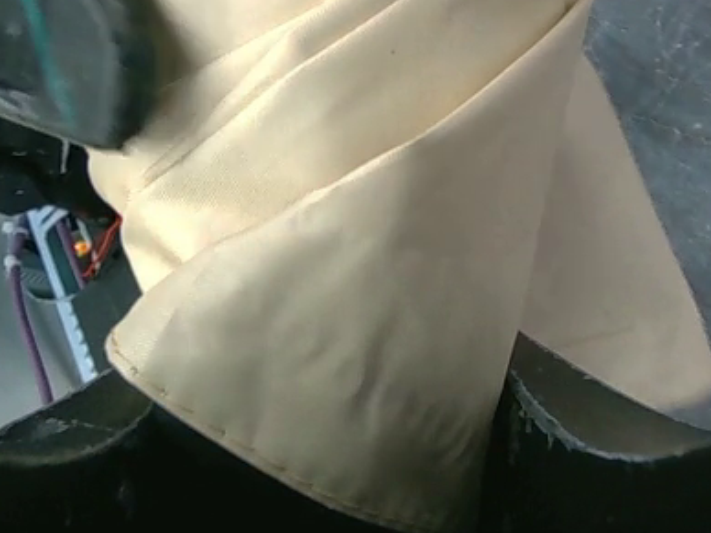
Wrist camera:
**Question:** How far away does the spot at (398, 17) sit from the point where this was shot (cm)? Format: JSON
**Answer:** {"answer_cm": 7.7}

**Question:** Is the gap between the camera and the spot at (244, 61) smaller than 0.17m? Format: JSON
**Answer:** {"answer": true}

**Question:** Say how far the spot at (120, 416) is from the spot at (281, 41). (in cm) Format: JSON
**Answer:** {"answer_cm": 4.7}

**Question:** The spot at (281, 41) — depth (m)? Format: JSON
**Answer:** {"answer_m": 0.076}

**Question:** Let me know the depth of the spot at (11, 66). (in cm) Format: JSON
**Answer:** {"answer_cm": 8.4}

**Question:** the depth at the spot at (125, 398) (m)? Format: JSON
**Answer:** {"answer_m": 0.091}

